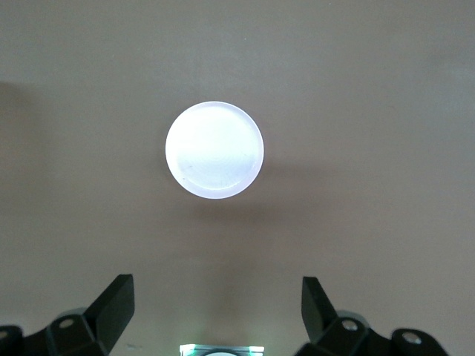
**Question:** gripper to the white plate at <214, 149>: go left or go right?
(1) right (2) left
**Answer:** (2) left

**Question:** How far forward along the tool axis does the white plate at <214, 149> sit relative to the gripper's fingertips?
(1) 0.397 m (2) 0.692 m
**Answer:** (1) 0.397 m

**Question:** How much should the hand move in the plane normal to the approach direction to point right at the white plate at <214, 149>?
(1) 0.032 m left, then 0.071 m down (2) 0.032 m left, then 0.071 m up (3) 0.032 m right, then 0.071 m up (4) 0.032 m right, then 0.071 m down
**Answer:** (2) 0.032 m left, then 0.071 m up

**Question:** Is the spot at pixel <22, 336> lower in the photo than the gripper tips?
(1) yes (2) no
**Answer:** (1) yes

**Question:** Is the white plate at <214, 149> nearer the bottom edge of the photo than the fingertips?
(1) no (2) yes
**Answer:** (1) no

